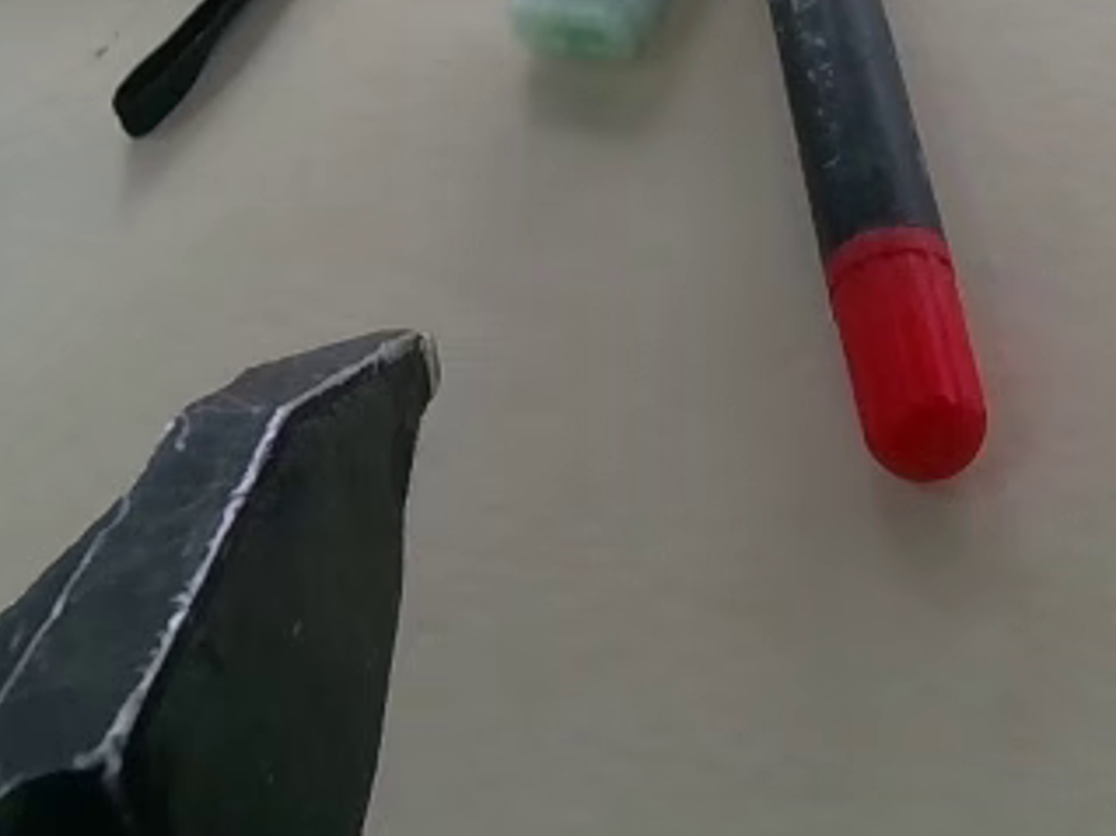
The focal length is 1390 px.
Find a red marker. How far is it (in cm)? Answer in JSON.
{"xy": [918, 400], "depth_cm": 15.7}
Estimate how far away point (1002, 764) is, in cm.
14.4
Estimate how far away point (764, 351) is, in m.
0.184
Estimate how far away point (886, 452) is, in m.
0.160
